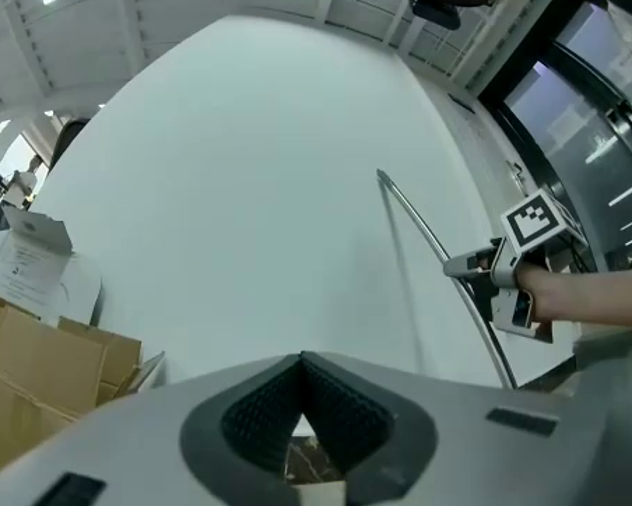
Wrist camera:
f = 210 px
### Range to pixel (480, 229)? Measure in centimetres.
around 74.7 centimetres

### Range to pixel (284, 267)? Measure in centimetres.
around 42.5 centimetres

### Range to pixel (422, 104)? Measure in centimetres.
around 108.1 centimetres

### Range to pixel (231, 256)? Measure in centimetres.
around 40.0 centimetres

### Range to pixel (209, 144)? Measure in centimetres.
around 49.1 centimetres

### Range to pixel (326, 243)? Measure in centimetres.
around 47.7 centimetres

